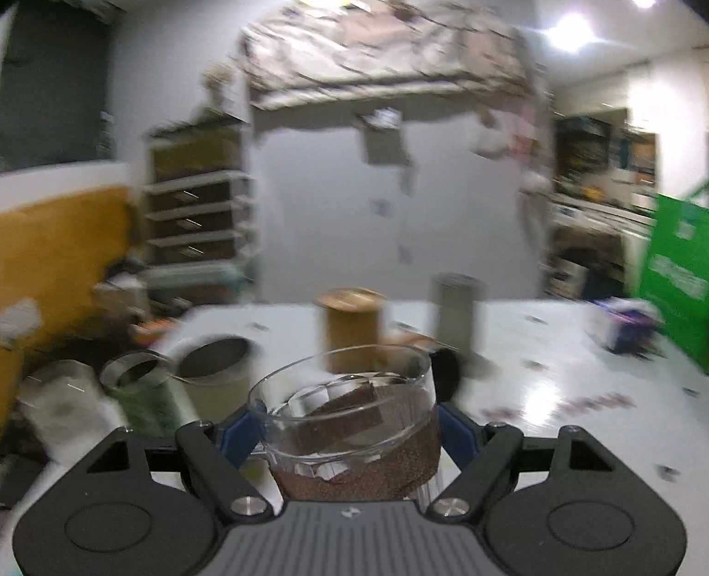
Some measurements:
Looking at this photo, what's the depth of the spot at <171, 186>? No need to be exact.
97 centimetres
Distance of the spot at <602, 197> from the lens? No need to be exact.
236 centimetres
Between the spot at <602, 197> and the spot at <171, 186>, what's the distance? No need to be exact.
311 centimetres
